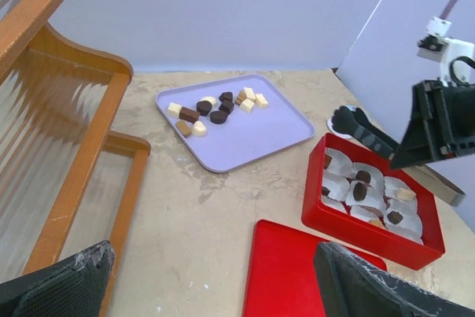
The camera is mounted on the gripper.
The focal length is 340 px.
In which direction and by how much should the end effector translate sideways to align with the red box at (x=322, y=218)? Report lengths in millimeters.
149 mm to the right
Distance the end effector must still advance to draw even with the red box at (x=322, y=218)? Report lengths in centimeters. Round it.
27 cm
